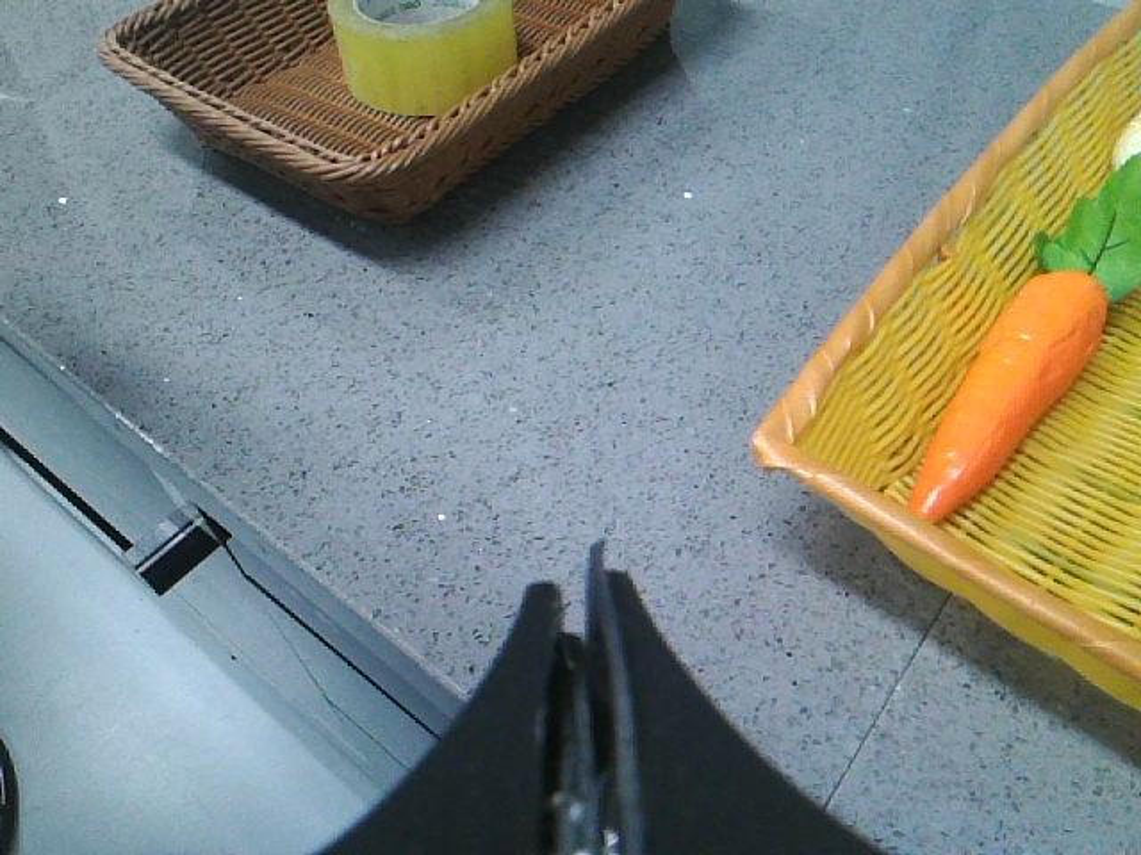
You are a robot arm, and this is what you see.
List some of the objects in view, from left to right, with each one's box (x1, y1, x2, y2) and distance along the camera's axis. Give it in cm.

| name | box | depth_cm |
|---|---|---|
| brown wicker basket | [98, 0, 672, 223] | 58.0 |
| yellow tape roll | [328, 0, 517, 116] | 50.5 |
| yellow basket | [752, 0, 1141, 709] | 32.9 |
| orange carrot | [907, 157, 1141, 522] | 35.0 |

